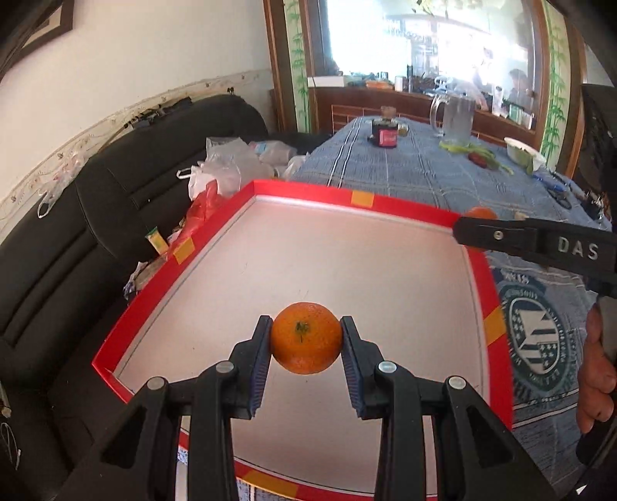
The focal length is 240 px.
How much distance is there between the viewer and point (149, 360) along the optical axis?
0.133 metres

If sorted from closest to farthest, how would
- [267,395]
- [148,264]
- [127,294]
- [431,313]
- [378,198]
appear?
[267,395], [431,313], [378,198], [127,294], [148,264]

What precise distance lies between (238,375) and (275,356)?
31 mm

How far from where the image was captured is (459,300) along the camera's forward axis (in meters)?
0.170

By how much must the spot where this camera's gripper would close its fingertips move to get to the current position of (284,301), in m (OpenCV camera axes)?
(-0.016, -0.005, 0.044)

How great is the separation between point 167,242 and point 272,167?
20.24 inches

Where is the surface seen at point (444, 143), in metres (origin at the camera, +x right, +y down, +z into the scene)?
(0.329, -0.280, 0.451)

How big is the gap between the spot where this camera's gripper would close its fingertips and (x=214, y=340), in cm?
6.9

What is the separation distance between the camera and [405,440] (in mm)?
43

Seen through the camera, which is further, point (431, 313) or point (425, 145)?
point (425, 145)

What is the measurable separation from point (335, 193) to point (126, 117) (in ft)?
3.701

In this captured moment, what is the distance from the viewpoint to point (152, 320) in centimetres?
15.5

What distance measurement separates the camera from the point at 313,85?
1.001 m

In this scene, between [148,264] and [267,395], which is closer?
[267,395]

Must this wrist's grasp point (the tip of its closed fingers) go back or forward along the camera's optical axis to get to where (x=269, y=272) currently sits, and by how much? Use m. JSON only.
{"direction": "forward", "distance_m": 0.066}

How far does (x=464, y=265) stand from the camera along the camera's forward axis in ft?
0.648

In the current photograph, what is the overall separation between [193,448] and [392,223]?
0.256 metres

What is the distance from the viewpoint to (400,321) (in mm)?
159

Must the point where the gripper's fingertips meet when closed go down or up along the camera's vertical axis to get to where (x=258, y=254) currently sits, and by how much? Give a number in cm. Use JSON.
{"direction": "up", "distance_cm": 4.0}

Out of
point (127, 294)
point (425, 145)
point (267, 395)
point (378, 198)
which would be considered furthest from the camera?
point (127, 294)

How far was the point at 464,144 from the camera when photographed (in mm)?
432

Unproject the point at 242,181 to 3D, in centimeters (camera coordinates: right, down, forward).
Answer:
(-19.3, -24.2, 67.8)

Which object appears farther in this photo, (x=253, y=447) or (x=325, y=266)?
(x=325, y=266)

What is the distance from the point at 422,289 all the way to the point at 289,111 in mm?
1530

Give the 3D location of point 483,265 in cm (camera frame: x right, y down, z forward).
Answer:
(15.7, 0.4, 16.8)

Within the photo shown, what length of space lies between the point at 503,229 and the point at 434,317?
8.9cm

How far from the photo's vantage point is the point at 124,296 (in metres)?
0.616
